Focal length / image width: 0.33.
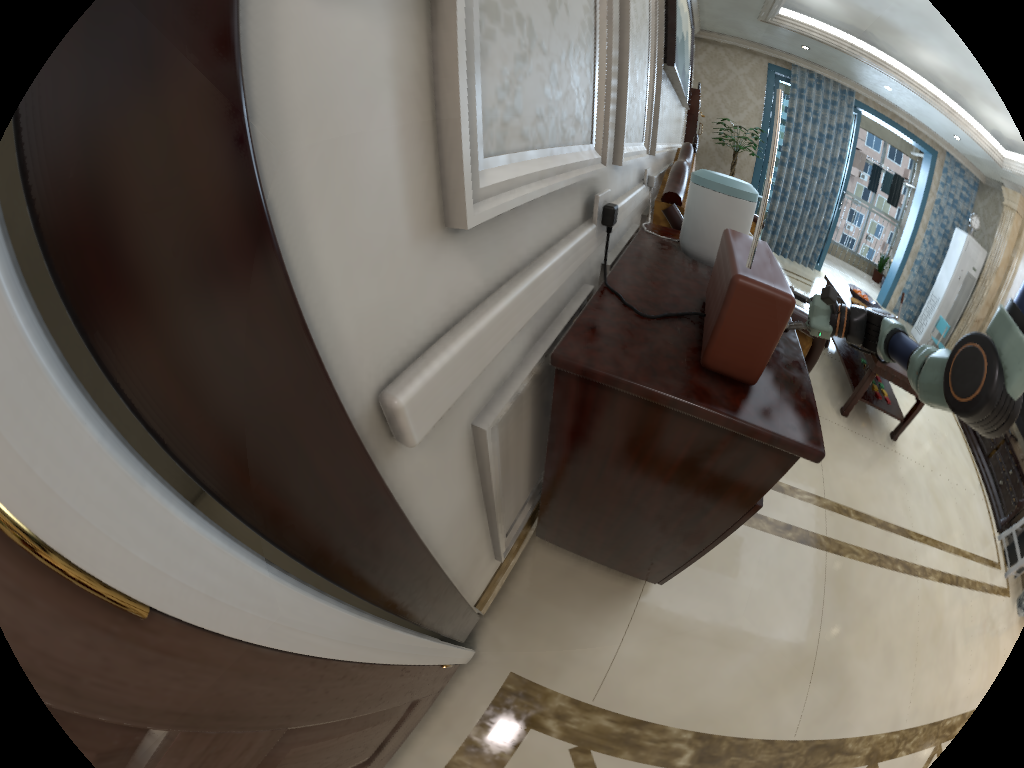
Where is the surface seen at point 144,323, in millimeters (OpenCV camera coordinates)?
(-143, -23, 75)

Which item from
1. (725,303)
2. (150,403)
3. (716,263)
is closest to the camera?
(150,403)

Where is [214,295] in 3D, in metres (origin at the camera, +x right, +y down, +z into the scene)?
(-0.126, -0.038, 0.103)

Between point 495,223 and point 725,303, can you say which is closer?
point 495,223

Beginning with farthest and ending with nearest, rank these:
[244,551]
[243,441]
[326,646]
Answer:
[326,646] → [243,441] → [244,551]

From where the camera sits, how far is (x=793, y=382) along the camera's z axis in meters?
0.438

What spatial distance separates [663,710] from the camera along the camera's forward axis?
60.1 centimetres

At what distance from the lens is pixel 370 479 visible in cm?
24.5

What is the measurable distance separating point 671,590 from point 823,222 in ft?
15.131

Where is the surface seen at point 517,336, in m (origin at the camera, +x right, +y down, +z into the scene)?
(0.007, -0.064, 0.455)

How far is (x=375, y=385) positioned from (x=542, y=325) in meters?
0.338

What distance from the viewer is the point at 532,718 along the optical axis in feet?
2.061

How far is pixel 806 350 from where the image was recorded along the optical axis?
3.215 feet

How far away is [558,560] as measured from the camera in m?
1.004

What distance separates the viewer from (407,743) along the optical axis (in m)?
0.547

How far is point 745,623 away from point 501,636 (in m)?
0.820

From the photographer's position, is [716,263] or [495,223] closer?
[495,223]

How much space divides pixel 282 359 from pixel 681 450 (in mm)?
537

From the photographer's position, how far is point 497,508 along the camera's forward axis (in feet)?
1.872

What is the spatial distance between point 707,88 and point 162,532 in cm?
492.4

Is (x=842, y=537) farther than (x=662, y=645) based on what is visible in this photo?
Yes

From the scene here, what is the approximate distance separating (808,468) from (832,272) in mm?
4345

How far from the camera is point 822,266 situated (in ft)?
10.906
